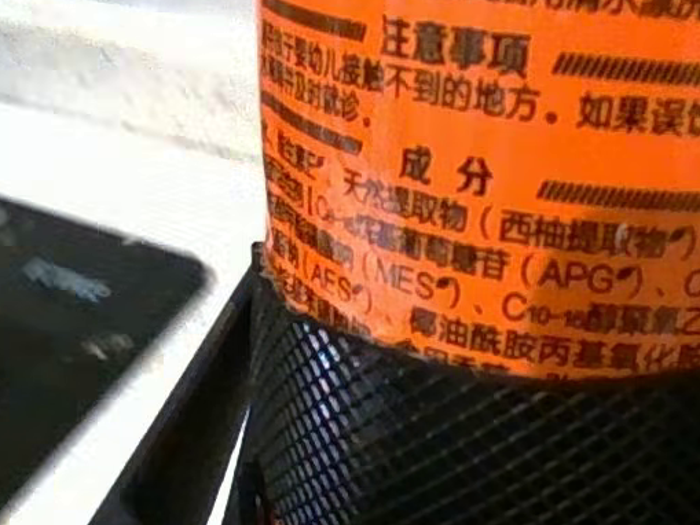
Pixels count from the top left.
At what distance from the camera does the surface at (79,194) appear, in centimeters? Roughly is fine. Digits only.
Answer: 34
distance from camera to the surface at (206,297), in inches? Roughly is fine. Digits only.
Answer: 11
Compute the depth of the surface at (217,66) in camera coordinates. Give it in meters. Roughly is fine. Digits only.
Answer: 0.31
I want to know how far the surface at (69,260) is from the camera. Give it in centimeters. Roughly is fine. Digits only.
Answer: 30
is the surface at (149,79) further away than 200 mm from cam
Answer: yes
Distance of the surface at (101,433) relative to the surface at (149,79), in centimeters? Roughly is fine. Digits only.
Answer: 14
